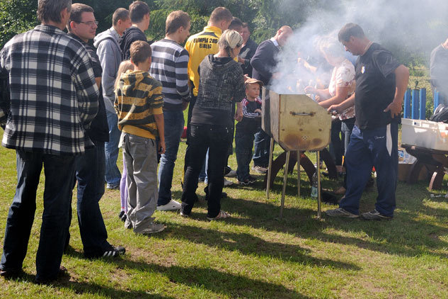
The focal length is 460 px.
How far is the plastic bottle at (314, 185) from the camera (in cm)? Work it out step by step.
Edges: (314, 172), (314, 198)
Actual size ≈ 32.2 cm
Size in pixels = 198 - 172 = 26 px
Distance from the camera = focal length × actual size / size in pixels = 460 × 32.2 / 26 = 569.7 cm
